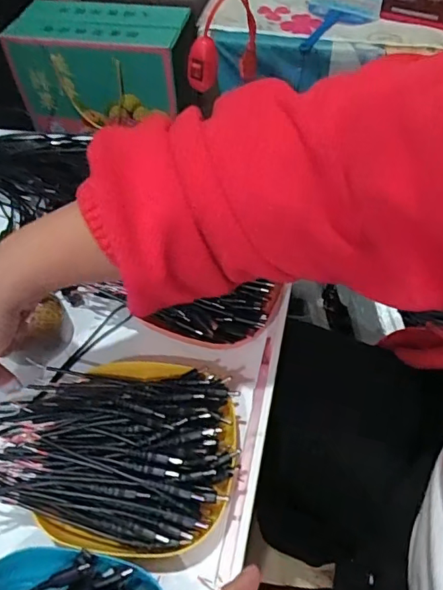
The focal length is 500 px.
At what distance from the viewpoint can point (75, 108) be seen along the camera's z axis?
0.980 meters

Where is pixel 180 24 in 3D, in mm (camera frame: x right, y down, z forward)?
(-74, -487, 897)

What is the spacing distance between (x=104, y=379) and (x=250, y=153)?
0.704ft

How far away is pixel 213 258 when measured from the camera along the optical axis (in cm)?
31.8

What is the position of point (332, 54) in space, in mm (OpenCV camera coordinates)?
(159, -346, 716)

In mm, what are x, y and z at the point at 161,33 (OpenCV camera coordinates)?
(-105, -455, 870)

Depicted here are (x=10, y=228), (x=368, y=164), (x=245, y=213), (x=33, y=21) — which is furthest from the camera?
(x=33, y=21)

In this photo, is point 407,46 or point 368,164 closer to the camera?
point 368,164

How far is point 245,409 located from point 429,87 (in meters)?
0.269

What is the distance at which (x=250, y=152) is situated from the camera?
28.8 centimetres

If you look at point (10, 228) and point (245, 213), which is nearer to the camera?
point (245, 213)

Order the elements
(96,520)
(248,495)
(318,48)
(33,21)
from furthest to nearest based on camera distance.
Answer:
(33,21)
(318,48)
(248,495)
(96,520)

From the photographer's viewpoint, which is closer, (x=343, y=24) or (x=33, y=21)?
(x=343, y=24)

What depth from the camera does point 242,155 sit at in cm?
28.8

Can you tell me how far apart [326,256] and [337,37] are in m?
0.545

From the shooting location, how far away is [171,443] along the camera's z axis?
34.4 centimetres

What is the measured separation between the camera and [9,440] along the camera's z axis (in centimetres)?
35.3

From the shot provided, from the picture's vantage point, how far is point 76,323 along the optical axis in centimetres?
46.6

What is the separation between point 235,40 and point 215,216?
54.9cm

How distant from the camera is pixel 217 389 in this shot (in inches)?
14.75

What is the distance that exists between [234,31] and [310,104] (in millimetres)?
538

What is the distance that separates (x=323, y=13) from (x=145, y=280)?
66.0 cm

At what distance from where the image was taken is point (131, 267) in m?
0.287
